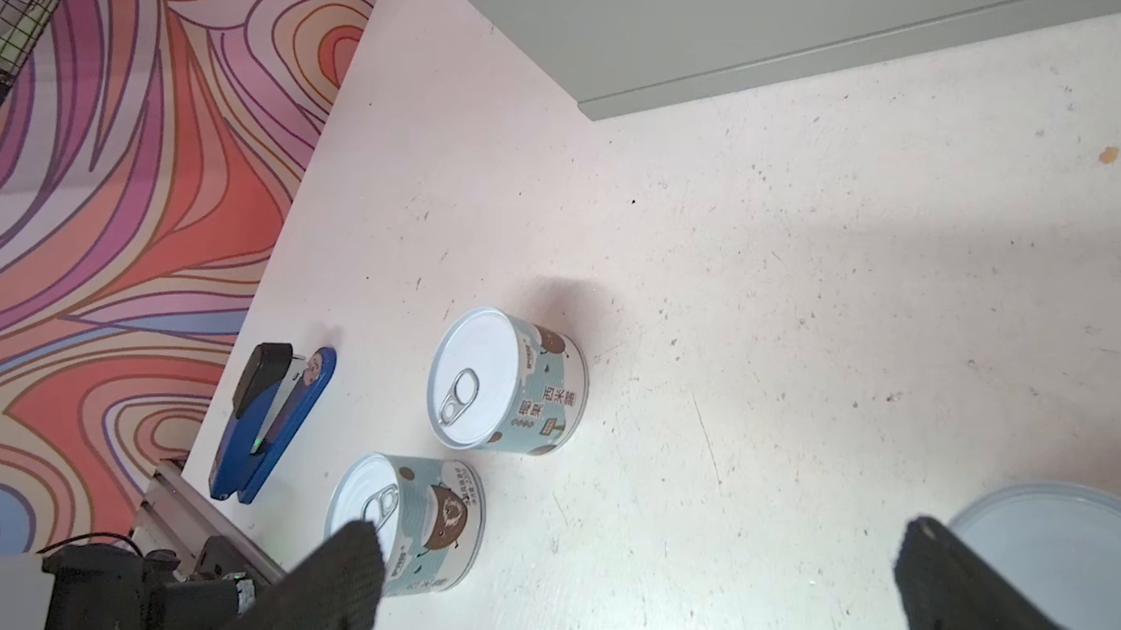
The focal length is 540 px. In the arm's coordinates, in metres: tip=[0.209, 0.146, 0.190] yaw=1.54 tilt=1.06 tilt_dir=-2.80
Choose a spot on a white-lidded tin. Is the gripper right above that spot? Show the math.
White-lidded tin: pixel (1103, 577)
Going straight down, the gripper lands at: (863, 539)
Offset right in the picture: about 0.073 m
Offset up in the picture: about -0.009 m
Picture right, in the arm's axes = (cos(yaw), sin(yaw)) = (cos(1.54), sin(1.54)) = (0.031, 1.000)
Picture up, in the arm's axes = (-sin(yaw), cos(yaw)) = (-1.000, 0.031)
Move = offset right * picture right + offset up * picture up = 0.073 * (0.031, 1.000) + (-0.009) * (-1.000, 0.031) = (0.011, 0.073) m
Target = tip + move = (0.209, 0.146) + (0.011, 0.073) = (0.220, 0.219) m
Distance to move = sqrt(0.011^2 + 0.073^2) = 0.074 m
Lined up (within 0.02 m)? 0.074 >= 0.02, so no
